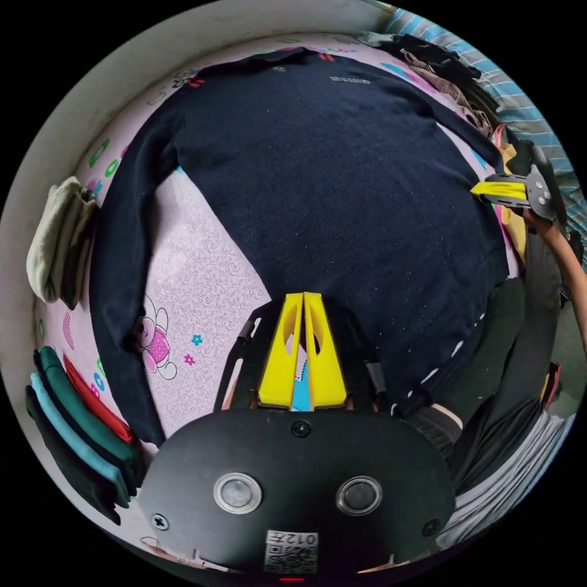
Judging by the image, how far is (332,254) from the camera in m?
0.214

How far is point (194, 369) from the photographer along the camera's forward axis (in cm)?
23.2

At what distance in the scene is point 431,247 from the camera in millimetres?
213

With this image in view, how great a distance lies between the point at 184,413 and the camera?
0.777 feet

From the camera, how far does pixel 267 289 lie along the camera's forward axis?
0.218 meters

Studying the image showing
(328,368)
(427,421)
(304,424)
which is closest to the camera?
(304,424)

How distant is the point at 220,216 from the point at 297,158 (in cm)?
14.2

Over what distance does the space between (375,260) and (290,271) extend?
0.117 meters

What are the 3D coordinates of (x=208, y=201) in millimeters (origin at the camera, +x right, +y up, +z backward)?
(-132, 146, -212)

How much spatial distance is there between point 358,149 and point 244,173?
7.32 inches

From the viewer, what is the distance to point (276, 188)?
0.675ft

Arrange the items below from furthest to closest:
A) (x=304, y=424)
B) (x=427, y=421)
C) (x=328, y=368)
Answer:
(x=427, y=421) → (x=328, y=368) → (x=304, y=424)

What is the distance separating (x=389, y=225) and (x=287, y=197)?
0.148m

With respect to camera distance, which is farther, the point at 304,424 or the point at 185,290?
the point at 185,290

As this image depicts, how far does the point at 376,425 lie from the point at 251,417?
0.043 m

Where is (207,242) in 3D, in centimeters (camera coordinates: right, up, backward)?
(-12.9, 8.2, -22.2)

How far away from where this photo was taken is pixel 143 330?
0.751 ft

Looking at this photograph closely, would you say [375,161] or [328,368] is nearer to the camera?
[328,368]

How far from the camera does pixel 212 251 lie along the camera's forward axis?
222mm

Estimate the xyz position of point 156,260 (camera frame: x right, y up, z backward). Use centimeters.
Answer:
(-23.1, 6.3, -22.3)

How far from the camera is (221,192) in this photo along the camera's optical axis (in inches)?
8.18

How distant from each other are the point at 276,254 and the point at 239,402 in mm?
183

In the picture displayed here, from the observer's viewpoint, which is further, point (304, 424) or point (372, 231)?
point (372, 231)
